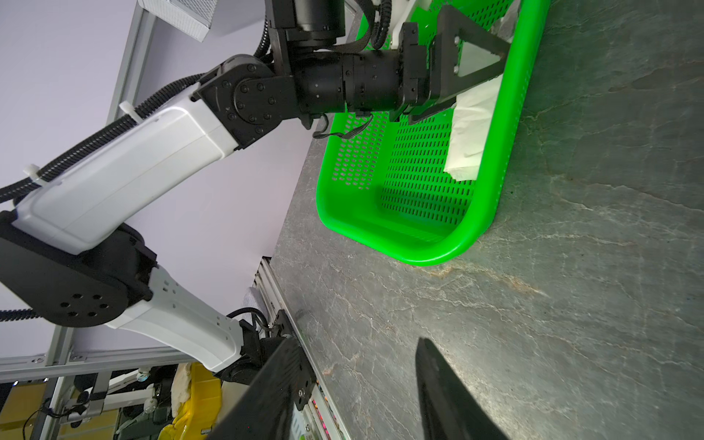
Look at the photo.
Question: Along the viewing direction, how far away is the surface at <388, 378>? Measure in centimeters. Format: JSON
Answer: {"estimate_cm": 32.8}

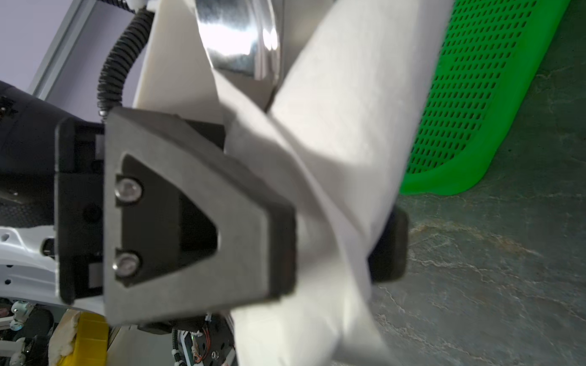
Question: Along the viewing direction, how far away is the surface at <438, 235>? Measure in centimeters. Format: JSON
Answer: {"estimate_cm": 30.7}

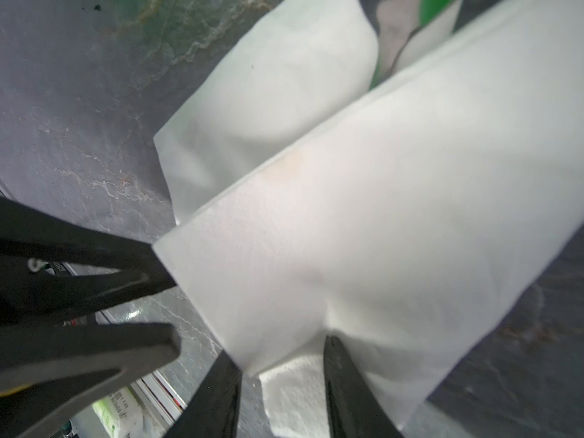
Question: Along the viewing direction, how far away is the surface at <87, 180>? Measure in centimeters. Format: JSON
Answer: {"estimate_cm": 21.1}

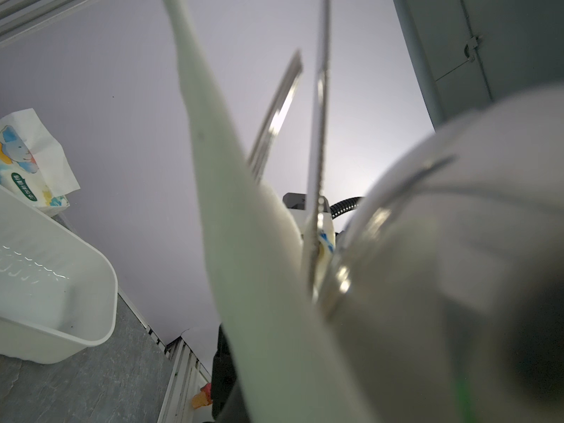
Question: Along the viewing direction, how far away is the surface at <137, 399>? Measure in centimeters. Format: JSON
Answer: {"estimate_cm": 41.3}

